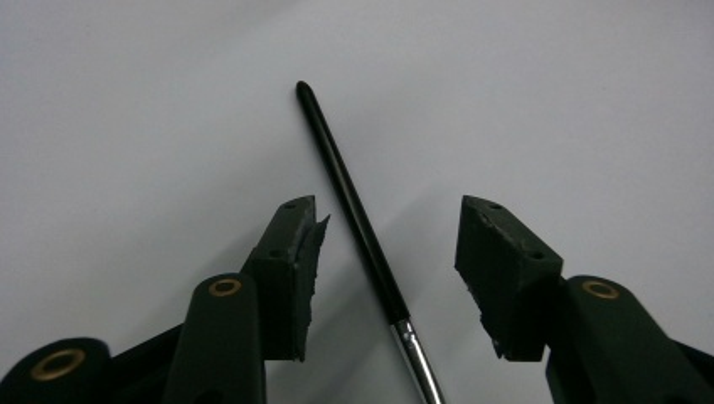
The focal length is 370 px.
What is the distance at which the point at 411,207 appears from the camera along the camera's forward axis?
14.1 cm

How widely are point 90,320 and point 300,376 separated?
71 millimetres

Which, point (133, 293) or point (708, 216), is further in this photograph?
point (708, 216)

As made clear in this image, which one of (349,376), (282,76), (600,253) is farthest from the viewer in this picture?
(282,76)

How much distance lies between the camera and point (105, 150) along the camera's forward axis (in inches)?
5.58

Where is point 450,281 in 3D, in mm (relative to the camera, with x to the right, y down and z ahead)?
(33, 29, 131)

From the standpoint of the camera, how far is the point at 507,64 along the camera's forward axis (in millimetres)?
173

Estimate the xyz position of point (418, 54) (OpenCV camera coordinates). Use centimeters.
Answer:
(2.9, -6.9, 17.1)

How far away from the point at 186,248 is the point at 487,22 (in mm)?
174

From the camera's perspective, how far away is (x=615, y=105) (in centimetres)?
16.8

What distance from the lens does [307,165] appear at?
0.476 ft

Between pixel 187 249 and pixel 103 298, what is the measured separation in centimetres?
3.0

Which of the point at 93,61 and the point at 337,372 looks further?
the point at 93,61

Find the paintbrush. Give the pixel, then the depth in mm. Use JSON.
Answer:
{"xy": [354, 209], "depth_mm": 134}

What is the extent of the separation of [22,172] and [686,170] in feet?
0.880

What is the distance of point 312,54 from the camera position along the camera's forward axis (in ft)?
0.548

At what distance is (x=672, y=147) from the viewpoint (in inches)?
6.34

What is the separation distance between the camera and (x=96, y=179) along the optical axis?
5.39 inches
